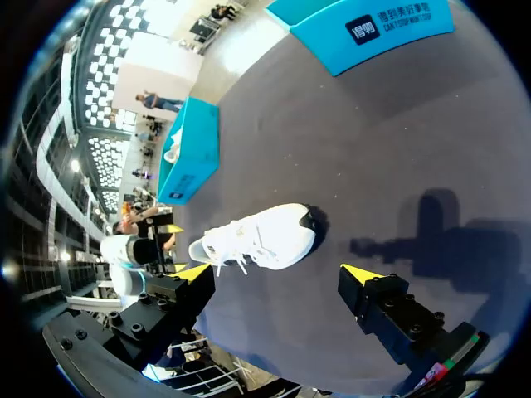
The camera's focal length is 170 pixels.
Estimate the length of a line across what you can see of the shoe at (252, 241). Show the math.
True size ~ 8.6 cm
Opposite edges: (244, 218), (261, 266)
Size in pixels = sqrt((261 - 244)**2 + (266 - 218)**2) = 51 px
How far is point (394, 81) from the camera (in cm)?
18.8
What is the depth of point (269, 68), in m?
0.410
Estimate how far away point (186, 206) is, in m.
0.725
